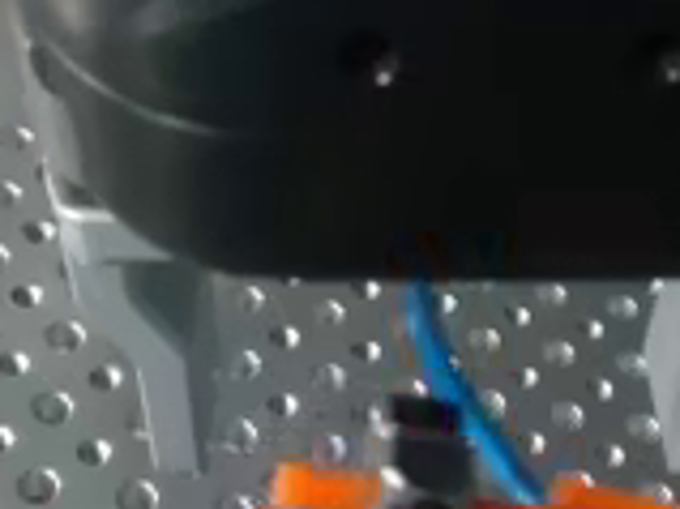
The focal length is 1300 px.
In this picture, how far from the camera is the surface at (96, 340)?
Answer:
~29.0 centimeters
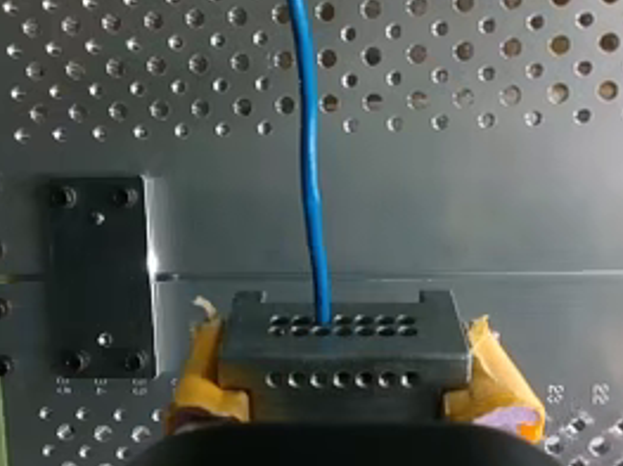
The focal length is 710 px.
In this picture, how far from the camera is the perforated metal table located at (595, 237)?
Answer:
~31.2 centimeters
